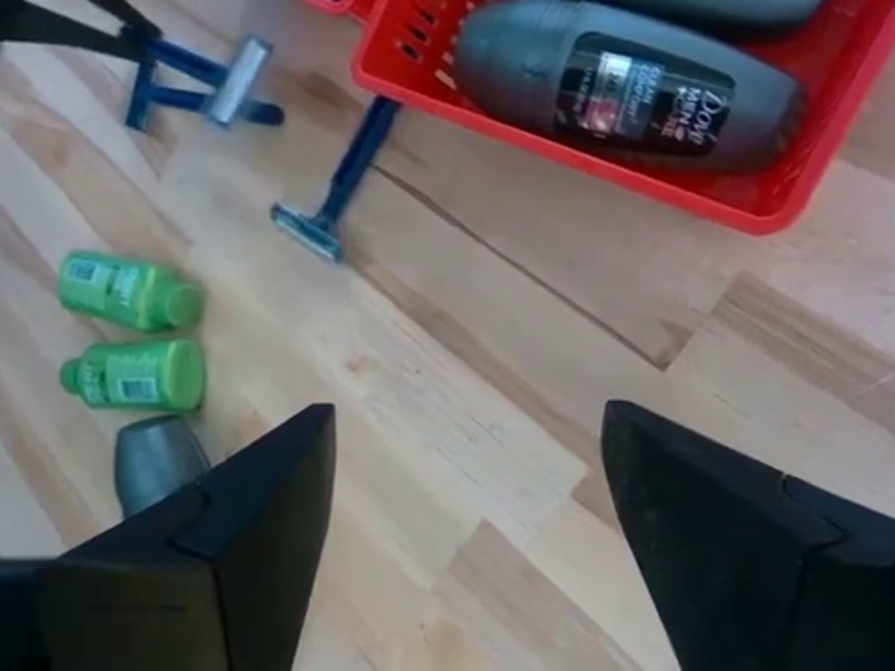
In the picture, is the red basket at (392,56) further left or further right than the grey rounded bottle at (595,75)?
left
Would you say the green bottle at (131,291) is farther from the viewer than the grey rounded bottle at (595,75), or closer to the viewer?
farther
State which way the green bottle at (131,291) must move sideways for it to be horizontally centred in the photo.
right
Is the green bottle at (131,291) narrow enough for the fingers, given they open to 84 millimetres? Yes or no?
yes
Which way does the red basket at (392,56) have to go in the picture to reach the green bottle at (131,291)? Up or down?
down
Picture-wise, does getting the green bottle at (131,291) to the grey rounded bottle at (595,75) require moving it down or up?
up
